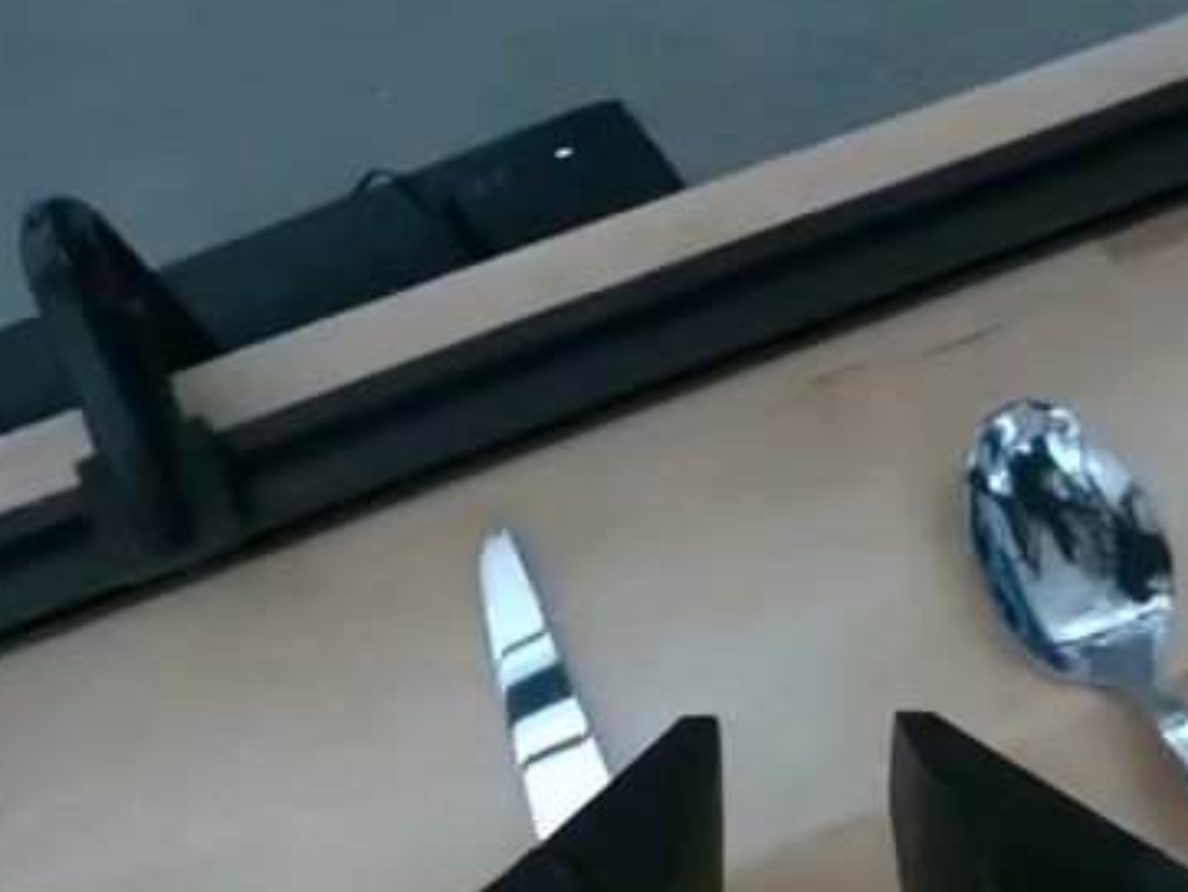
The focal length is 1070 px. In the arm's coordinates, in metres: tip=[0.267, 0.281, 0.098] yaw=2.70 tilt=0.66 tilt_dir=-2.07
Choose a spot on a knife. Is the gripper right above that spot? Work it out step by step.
Knife: pixel (562, 765)
Spot straight below the gripper: (750, 836)
Error right in the image ~ -0.037 m
Error up in the image ~ 0.013 m
Image right, in the arm's axes = (cos(yaw), sin(yaw)) = (cos(2.70), sin(2.70)) = (-0.904, 0.427)
Image up, in the arm's axes = (-sin(yaw), cos(yaw)) = (-0.427, -0.904)
Move = error right * image right + error up * image up = -0.037 * (-0.904, 0.427) + 0.013 * (-0.427, -0.904) = (0.028, -0.028) m
Target = tip + move = (0.267, 0.281) + (0.028, -0.028) = (0.295, 0.253) m
Length of the move = sqrt(0.028**2 + (-0.028)**2) = 0.040 m
Lined up (within 0.02 m)? 0.040 >= 0.02, so no
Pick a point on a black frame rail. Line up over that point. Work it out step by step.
Black frame rail: pixel (191, 496)
Spot straight below the gripper: (750, 836)
Error right in the image ~ -0.106 m
Error up in the image ~ 0.060 m
Image right, in the arm's axes = (cos(yaw), sin(yaw)) = (cos(2.70), sin(2.70)) = (-0.904, 0.427)
Image up, in the arm's axes = (-sin(yaw), cos(yaw)) = (-0.427, -0.904)
Move = error right * image right + error up * image up = -0.106 * (-0.904, 0.427) + 0.060 * (-0.427, -0.904) = (0.070, -0.100) m
Target = tip + move = (0.267, 0.281) + (0.070, -0.100) = (0.337, 0.181) m
Length of the move = sqrt(0.070**2 + (-0.100)**2) = 0.122 m
Lined up to begin with (within 0.02 m)? 0.122 >= 0.02, so no
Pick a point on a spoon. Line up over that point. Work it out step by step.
Spoon: pixel (1064, 529)
Spot straight below the gripper: (750, 836)
Error right in the image ~ 0.059 m
Error up in the image ~ 0.057 m
Image right, in the arm's axes = (cos(yaw), sin(yaw)) = (cos(2.70), sin(2.70)) = (-0.904, 0.427)
Image up, in the arm's axes = (-sin(yaw), cos(yaw)) = (-0.427, -0.904)
Move = error right * image right + error up * image up = 0.059 * (-0.904, 0.427) + 0.057 * (-0.427, -0.904) = (-0.078, -0.026) m
Target = tip + move = (0.267, 0.281) + (-0.078, -0.026) = (0.189, 0.255) m
Length of the move = sqrt((-0.078)**2 + (-0.026)**2) = 0.082 m
Lined up to begin with (within 0.02 m)? 0.082 >= 0.02, so no
